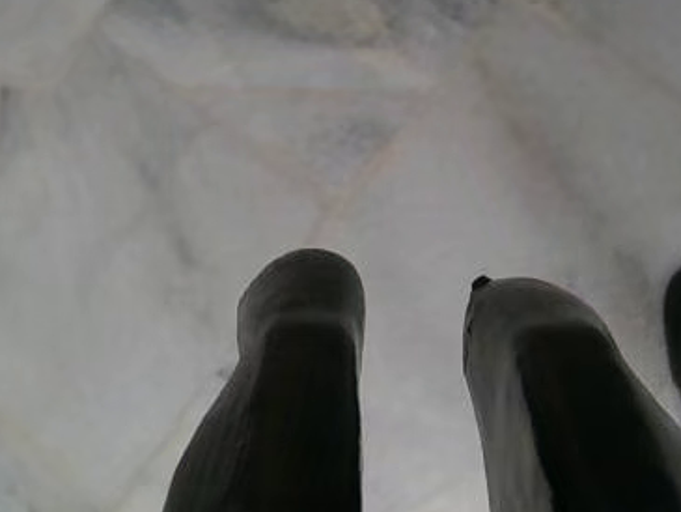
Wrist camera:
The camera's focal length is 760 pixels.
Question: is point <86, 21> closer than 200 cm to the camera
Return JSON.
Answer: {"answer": true}

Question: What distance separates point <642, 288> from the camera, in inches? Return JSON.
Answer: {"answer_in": 25.2}

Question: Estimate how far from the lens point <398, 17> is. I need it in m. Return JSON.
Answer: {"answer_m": 0.681}

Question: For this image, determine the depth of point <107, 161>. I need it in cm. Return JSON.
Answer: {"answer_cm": 76.5}

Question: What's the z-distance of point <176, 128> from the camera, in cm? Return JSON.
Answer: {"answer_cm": 74.3}

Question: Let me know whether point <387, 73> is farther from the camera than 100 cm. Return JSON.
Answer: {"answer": false}

